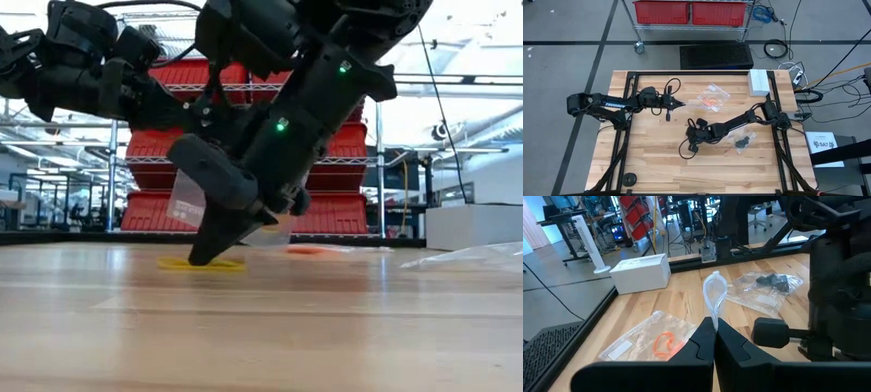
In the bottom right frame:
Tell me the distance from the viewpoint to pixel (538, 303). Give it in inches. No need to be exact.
94 inches.

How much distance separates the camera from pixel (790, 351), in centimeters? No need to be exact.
28 centimeters.

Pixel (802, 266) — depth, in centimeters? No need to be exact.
51 centimeters.

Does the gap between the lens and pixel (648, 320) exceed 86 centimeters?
No.

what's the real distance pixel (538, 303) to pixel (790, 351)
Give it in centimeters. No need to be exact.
316 centimeters.

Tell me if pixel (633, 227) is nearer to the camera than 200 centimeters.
No.

